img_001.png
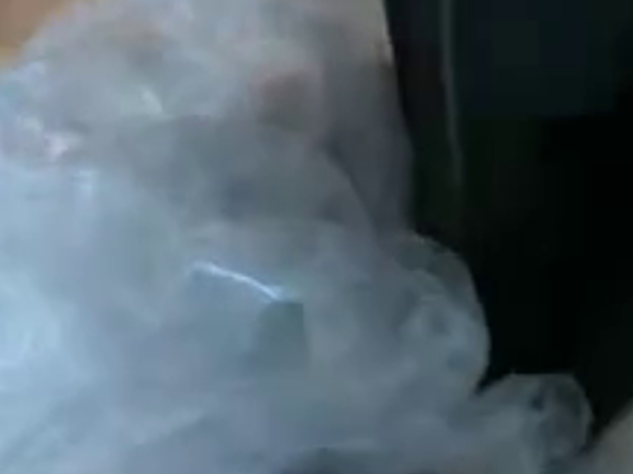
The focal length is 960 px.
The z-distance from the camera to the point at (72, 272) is 9.9 cm.
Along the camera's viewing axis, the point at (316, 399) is 9.4 cm out.
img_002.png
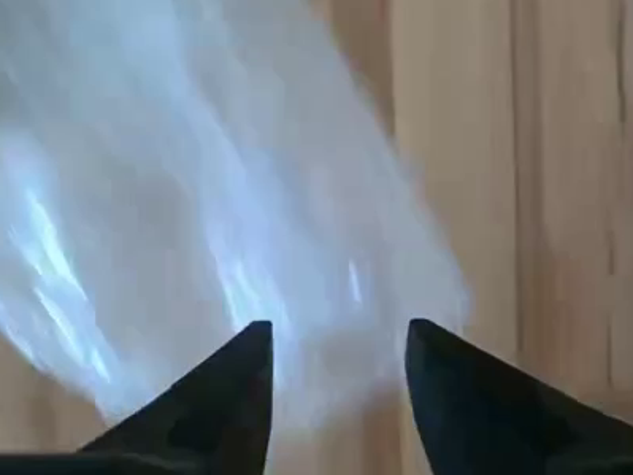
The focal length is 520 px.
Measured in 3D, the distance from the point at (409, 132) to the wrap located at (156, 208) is 14.0 cm.
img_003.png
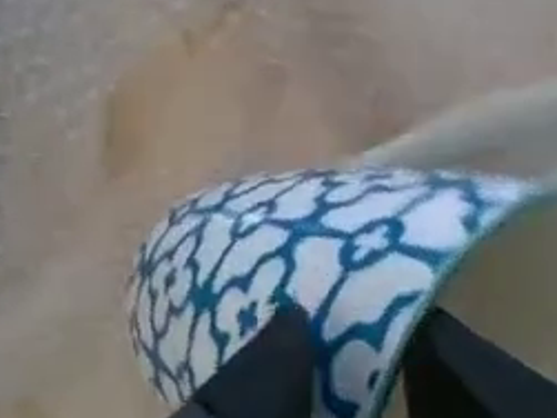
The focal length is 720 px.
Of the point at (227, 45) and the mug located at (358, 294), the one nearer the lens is the mug located at (358, 294).
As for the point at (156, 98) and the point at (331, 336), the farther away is the point at (156, 98).
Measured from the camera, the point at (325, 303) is 9.4 cm away.
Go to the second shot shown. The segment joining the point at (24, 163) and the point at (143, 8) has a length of 9.8 cm.
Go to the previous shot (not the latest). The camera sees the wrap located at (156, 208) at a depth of 25.7 cm.
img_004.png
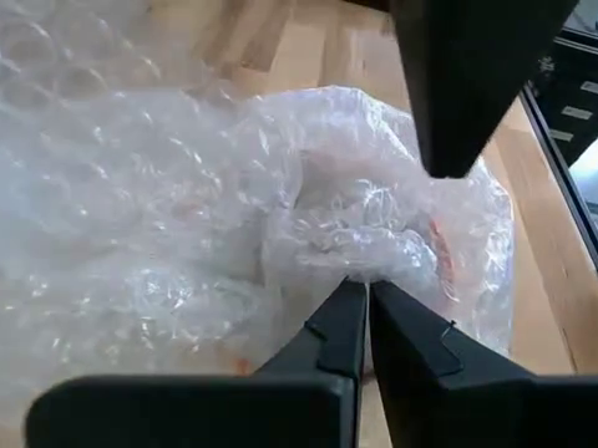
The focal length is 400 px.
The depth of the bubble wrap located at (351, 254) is 11.5 cm.
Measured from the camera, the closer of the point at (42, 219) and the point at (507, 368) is the point at (507, 368).
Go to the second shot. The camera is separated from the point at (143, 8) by 26.3 cm.
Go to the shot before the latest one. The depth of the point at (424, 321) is 9.6 cm.
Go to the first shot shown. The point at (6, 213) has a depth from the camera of 10.3 cm.
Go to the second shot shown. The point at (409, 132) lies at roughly 28.3 cm from the camera.
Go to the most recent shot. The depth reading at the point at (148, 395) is 3.5 cm.
